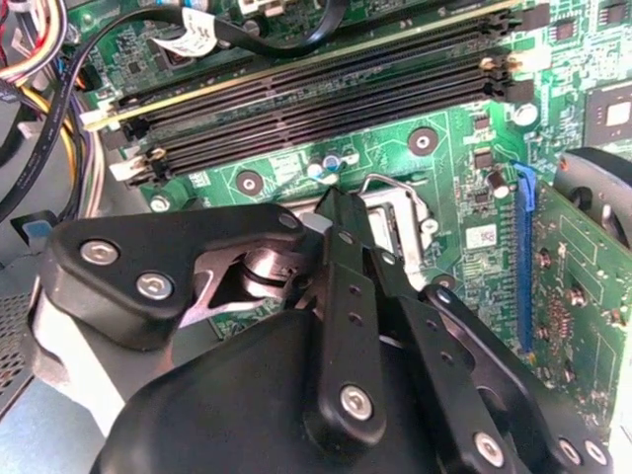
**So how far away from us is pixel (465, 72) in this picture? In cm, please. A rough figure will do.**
14 centimetres.

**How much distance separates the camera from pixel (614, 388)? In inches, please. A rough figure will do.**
5 inches.

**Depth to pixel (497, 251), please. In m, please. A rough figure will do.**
0.19 metres.

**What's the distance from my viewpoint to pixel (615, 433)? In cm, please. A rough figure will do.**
14 centimetres.

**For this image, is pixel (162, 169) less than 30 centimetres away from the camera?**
Yes.

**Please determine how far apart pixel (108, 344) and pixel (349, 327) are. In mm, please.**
45 millimetres.

